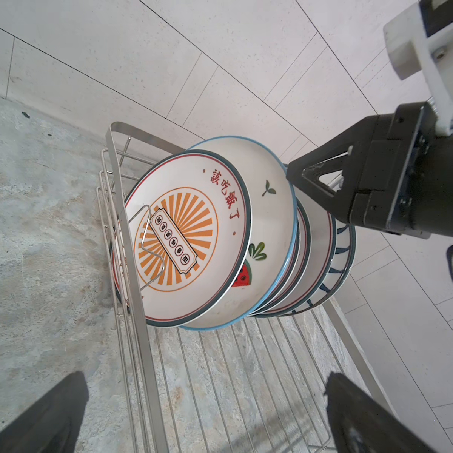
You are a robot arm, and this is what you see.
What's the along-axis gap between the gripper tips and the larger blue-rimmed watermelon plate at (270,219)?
6.5 inches
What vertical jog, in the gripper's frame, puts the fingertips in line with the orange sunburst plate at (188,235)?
1.1 inches down
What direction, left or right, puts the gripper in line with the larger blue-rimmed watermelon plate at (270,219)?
Right
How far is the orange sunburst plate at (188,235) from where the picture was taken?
10.5 inches
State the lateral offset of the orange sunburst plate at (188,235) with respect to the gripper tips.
0.6 inches to the left
